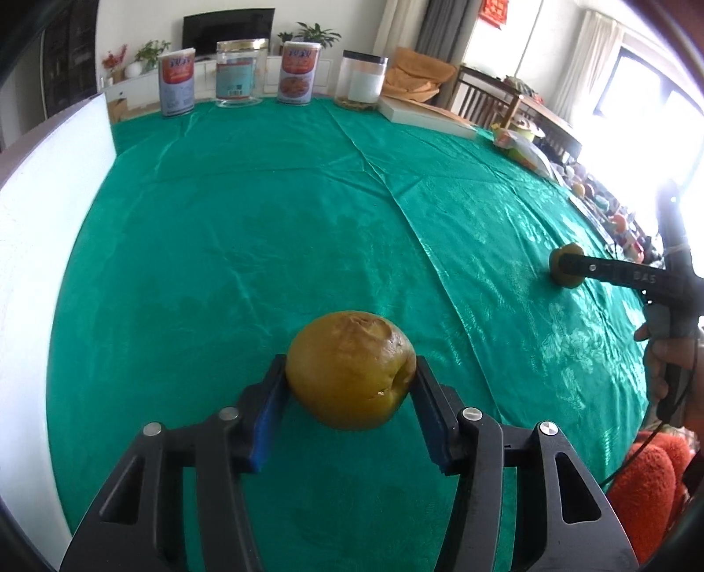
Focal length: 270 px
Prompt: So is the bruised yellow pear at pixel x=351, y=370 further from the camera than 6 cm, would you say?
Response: yes

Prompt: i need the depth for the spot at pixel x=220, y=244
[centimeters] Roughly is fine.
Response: The depth is 17 cm.

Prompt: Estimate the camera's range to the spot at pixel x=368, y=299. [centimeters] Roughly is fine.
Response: 17 cm from the camera.

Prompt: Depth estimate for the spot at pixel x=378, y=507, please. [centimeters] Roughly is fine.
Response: About 10 cm.

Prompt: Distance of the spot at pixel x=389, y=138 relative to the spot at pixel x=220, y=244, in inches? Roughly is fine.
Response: Somewhere around 12 in.

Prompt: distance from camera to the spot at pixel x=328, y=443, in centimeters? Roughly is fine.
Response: The camera is 11 cm from the spot at pixel x=328, y=443.

